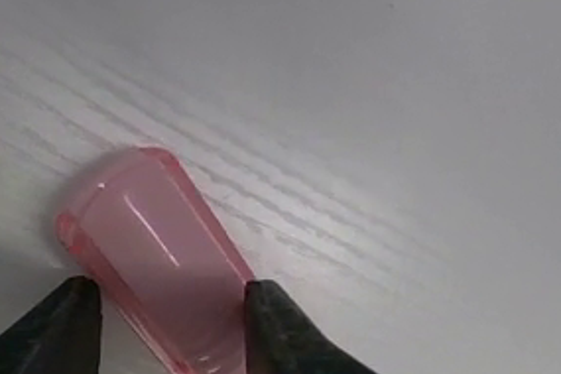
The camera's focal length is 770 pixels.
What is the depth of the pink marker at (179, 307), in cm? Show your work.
Physical size ≈ 2.5 cm
Edges: (144, 338), (240, 256)
Size in pixels = √((240 - 144)² + (338 - 256)²) = 126 px
Distance = focal length × physical size / size in pixels = 770 × 2.5 / 126 = 15.3 cm
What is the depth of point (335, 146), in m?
0.164
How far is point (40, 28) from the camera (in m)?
0.141
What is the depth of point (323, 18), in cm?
16.0
